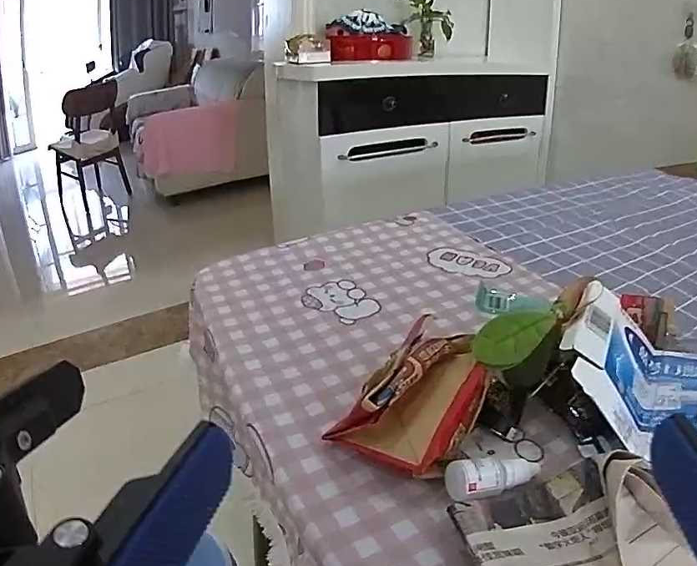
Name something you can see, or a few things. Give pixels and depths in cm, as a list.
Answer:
- folded newspaper (585, 548): 23.6 cm

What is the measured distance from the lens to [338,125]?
53.03 inches

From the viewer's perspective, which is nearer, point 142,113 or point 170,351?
point 170,351

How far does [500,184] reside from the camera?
5.549ft

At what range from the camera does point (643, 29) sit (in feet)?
4.114

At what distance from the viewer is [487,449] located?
0.321m

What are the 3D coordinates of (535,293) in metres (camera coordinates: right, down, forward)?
(0.189, 0.011, 0.499)

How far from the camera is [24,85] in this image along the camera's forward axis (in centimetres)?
468.3

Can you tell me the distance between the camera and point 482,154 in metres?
1.614

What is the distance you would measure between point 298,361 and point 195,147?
272.5 cm

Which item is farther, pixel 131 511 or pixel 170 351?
pixel 170 351

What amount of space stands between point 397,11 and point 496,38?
46.8 centimetres

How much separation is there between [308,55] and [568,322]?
124.0 centimetres

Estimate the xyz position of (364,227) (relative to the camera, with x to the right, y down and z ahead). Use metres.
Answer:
(0.020, -0.071, 0.662)

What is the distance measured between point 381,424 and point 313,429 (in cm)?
5.9

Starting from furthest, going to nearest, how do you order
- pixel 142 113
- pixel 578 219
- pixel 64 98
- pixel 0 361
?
pixel 142 113
pixel 64 98
pixel 0 361
pixel 578 219

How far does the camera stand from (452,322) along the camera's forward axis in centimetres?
46.1

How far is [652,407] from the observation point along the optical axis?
31.3 cm
